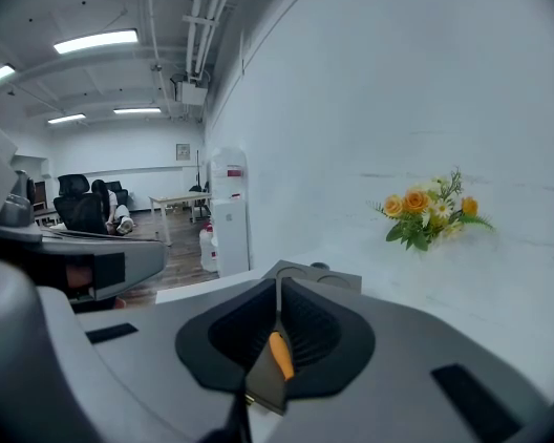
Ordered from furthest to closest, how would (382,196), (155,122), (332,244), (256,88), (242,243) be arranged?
(155,122)
(242,243)
(256,88)
(332,244)
(382,196)

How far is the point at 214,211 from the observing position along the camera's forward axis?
4.251ft

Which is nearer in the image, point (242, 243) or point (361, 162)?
point (361, 162)

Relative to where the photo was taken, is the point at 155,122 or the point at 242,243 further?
the point at 155,122

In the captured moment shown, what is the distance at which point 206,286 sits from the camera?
42.1 centimetres

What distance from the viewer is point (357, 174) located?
1.488 ft

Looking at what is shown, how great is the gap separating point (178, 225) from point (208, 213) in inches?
38.03

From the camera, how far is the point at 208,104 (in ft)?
9.93

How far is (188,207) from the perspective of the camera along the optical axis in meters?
4.50

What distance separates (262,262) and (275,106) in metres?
1.12

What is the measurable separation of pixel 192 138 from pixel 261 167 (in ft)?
14.58

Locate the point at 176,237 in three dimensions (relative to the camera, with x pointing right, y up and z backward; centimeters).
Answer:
(-184.3, -33.7, -266.9)

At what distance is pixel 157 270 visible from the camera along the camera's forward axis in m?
0.12

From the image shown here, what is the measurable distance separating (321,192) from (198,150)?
16.137ft

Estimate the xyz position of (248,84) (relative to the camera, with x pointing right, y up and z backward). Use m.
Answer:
(-0.260, 1.191, -1.078)

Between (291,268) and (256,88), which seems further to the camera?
(256,88)

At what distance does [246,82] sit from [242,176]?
2.946 ft

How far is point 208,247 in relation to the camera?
66.97 inches

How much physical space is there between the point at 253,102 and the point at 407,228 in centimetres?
130.3

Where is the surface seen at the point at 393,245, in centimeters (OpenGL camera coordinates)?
(32.5, -7.4, -38.6)

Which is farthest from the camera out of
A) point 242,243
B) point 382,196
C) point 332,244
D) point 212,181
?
point 242,243

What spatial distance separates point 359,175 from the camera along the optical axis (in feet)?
1.47

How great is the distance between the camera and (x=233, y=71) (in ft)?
4.48
